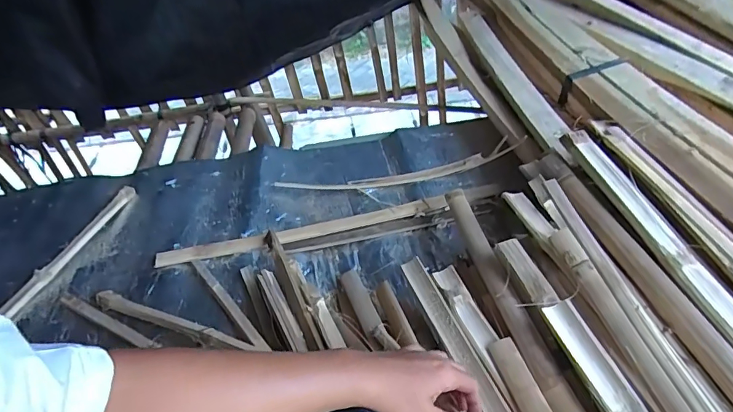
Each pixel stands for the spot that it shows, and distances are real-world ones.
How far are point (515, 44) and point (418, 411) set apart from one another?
3.142 ft

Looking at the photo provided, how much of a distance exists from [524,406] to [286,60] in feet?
3.875

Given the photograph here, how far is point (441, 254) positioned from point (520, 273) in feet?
0.612

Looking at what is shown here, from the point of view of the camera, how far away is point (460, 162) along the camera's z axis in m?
0.894

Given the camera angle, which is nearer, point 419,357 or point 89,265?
point 419,357

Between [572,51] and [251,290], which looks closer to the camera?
[251,290]

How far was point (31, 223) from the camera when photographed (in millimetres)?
892

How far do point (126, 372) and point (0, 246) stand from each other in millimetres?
763

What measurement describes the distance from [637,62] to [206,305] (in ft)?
3.010

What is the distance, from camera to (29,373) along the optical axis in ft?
0.793

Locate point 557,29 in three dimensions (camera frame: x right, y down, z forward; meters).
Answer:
(0.450, -0.416, 1.055)

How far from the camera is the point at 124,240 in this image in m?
0.810

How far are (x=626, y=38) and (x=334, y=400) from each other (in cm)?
96.3

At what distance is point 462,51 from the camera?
44.42 inches

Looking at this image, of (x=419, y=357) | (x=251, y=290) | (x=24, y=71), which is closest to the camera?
(x=419, y=357)

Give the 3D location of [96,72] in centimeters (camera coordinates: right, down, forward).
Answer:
(-71.8, -35.6, 119.3)

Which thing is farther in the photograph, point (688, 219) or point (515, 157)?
point (515, 157)

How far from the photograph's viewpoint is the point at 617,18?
103.0 centimetres

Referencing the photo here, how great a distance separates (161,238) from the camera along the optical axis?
2.632 ft

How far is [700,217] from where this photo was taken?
1.785 ft

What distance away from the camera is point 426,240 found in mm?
775

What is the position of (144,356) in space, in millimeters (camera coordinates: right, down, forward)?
(-161, 109, 324)

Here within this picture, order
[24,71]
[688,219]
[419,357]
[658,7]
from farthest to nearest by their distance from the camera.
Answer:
1. [24,71]
2. [658,7]
3. [688,219]
4. [419,357]
